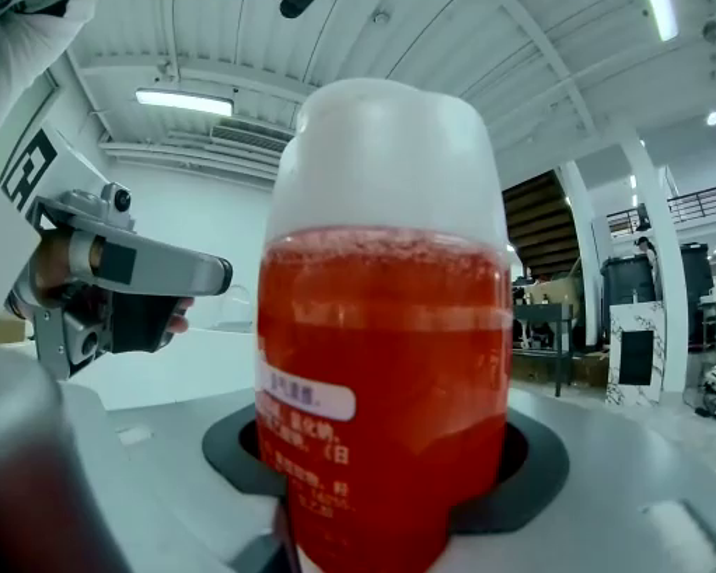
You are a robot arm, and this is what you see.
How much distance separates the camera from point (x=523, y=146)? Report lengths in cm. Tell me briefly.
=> The z-distance from the camera to point (x=523, y=146) is 178.7 cm.
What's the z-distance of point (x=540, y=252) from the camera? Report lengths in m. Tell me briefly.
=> From the lens, point (x=540, y=252) is about 2.825 m away.
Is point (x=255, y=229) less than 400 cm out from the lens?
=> yes
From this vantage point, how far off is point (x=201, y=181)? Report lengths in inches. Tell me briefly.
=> The z-distance from the camera to point (x=201, y=181) is 97.7 in.
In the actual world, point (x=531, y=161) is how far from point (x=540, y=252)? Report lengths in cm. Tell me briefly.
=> Measured point to point, point (x=531, y=161) and point (x=540, y=252) are 173.7 cm apart.
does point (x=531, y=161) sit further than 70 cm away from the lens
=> yes
